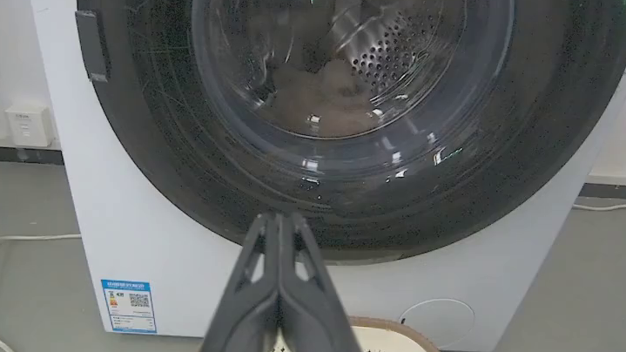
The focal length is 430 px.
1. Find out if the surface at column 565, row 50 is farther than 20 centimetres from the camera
yes
